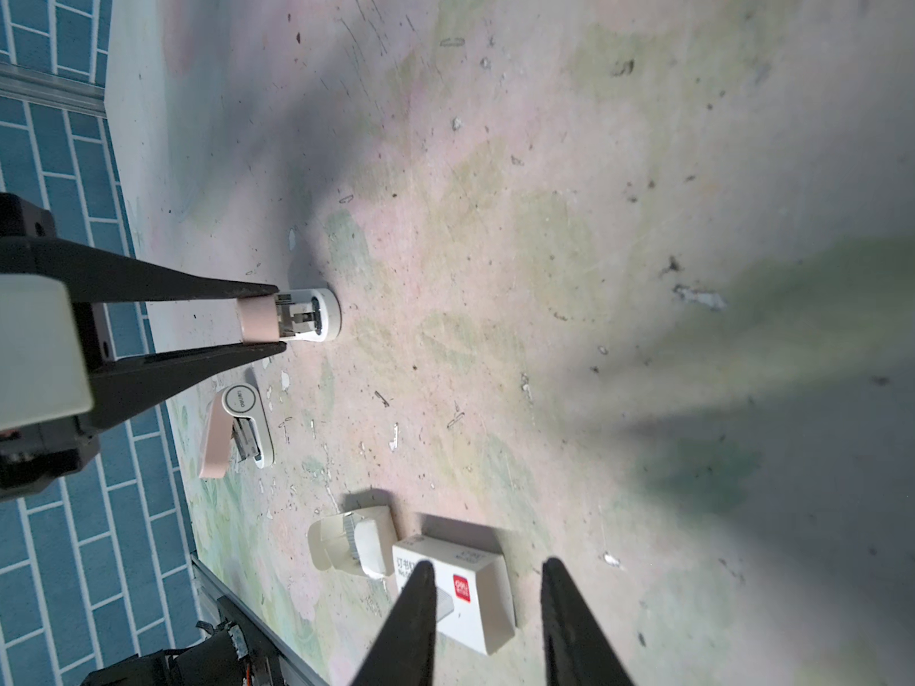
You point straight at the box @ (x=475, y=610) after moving 0 cm to the left and 5 cm down.
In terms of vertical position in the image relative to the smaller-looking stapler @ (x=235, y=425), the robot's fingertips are further down.
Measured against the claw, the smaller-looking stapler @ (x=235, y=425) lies left.
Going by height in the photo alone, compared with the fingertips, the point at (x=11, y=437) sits higher.
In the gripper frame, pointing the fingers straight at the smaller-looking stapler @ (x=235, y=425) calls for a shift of 19 cm to the left and 10 cm down.
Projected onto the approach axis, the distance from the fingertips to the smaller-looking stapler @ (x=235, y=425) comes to 19 cm.
